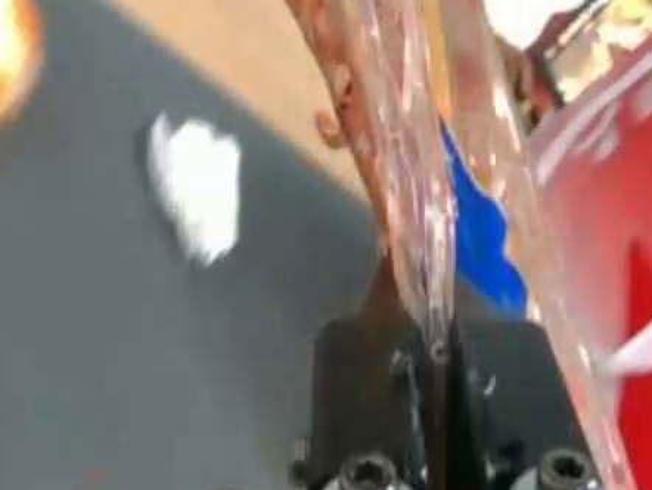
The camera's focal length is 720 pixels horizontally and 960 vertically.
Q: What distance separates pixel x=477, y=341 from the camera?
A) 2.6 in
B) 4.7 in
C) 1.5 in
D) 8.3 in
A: B
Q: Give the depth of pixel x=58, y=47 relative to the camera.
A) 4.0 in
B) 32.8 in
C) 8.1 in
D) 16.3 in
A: D
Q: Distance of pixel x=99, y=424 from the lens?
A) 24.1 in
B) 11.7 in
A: B
